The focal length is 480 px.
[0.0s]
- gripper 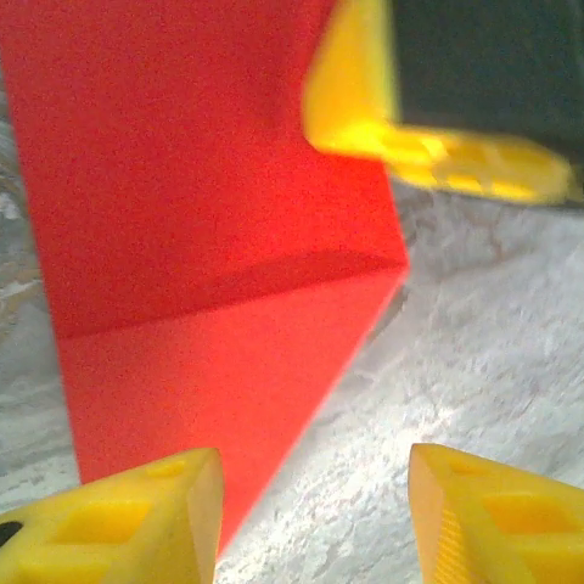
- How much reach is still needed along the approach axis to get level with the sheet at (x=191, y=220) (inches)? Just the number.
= 2.2
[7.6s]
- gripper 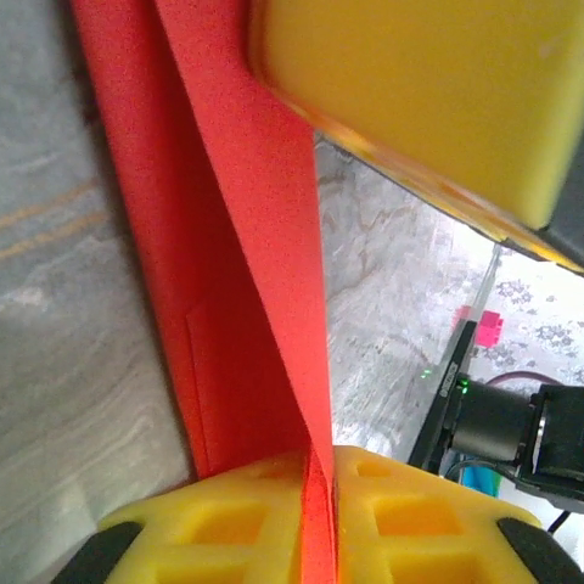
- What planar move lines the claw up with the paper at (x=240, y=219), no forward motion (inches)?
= left 0.4, up 2.1
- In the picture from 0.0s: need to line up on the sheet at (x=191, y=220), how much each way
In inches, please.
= left 1.3, up 1.3
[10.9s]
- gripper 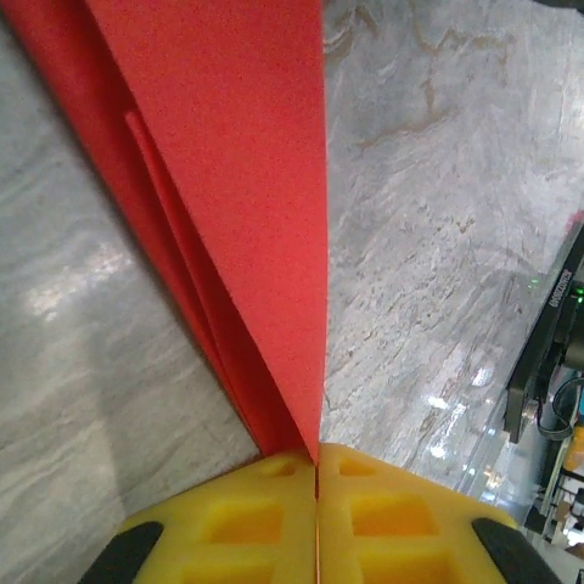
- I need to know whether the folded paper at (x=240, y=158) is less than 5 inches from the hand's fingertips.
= Yes.
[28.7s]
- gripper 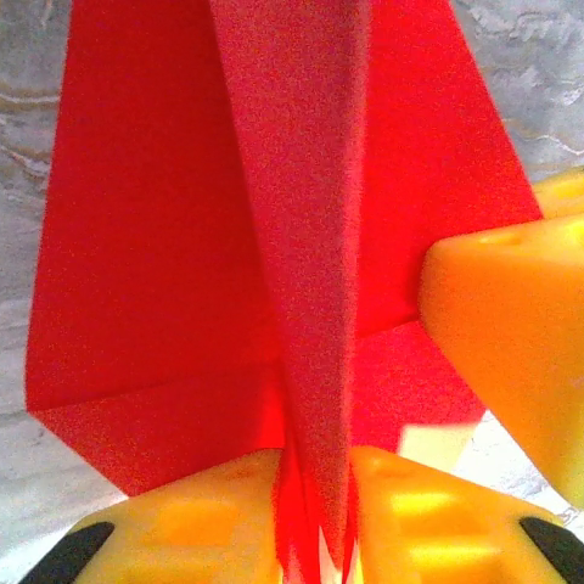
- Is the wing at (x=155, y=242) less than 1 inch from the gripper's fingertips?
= No.
